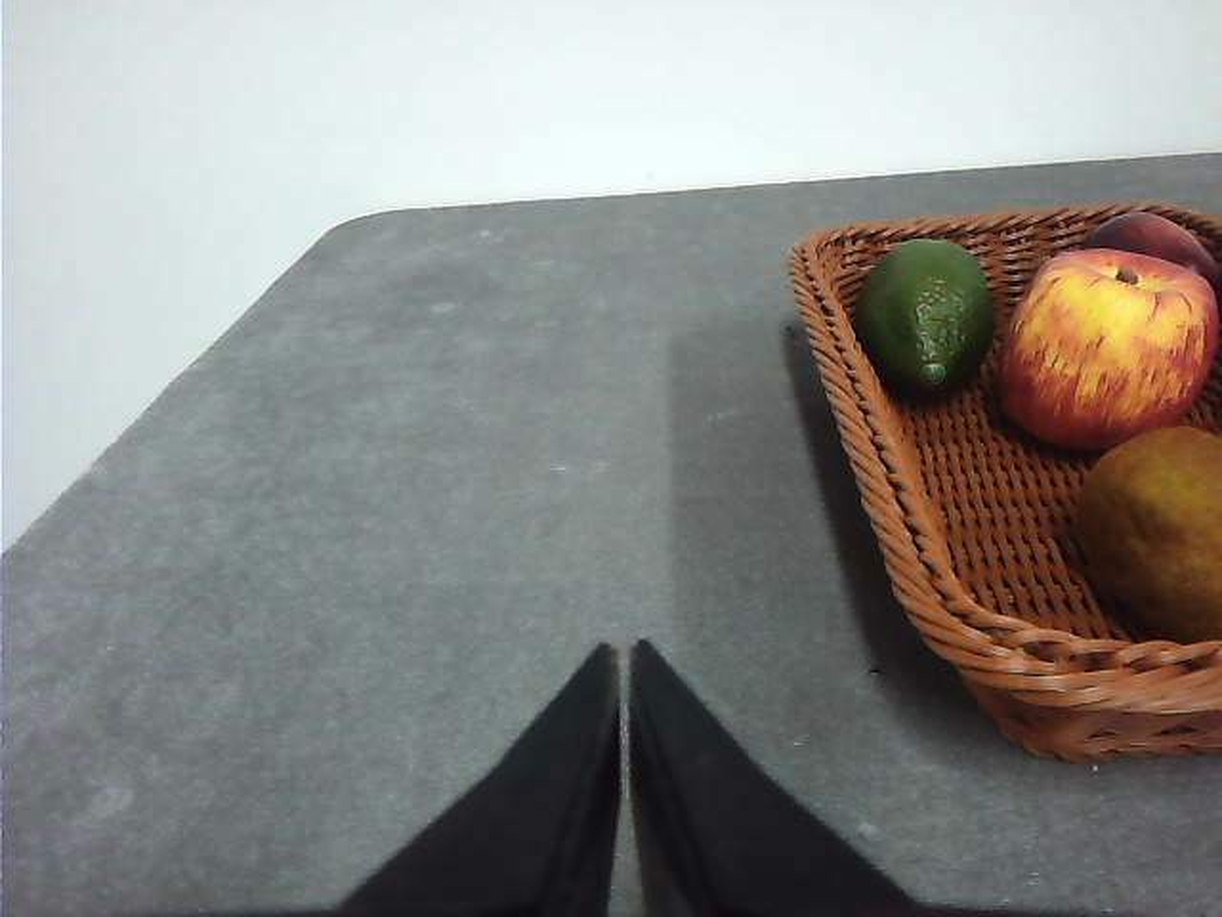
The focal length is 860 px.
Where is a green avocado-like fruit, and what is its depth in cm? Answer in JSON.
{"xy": [923, 314], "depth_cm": 34.8}
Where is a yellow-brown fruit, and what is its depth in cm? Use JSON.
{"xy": [1159, 532], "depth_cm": 24.2}
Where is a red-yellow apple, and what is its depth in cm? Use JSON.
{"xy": [1110, 344], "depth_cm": 29.5}
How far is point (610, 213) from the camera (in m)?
0.680
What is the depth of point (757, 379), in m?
0.430
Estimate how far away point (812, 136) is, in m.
0.685
